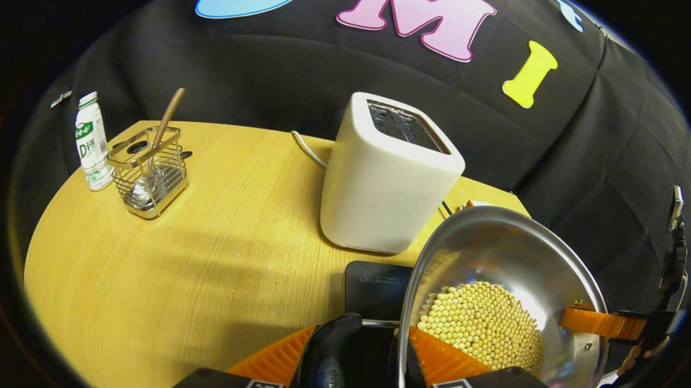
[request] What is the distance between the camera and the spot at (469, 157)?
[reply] Maybe 681 mm.
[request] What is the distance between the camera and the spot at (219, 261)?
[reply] Maybe 228 mm.
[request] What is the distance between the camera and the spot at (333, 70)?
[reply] Maybe 503 mm.
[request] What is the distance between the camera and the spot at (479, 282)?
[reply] Maybe 189 mm.
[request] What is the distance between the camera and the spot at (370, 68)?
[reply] Maybe 500 mm.
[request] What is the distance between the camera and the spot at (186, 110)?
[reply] Maybe 496 mm.
